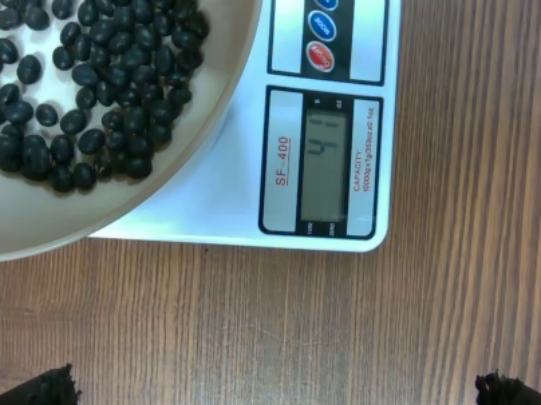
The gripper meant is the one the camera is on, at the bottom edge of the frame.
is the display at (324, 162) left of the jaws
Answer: No.
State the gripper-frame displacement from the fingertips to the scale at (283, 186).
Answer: The three-part move needed to put the fingertips on the scale at (283, 186) is 0.2 cm left, 0.7 cm up and 12.0 cm forward.
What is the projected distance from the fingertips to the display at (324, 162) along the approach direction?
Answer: The approach-axis offset between the TCP and the display at (324, 162) is 12.7 cm.
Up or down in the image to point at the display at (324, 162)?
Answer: As shown by the wrist cam, the gripper reaches the display at (324, 162) in aim by moving up.
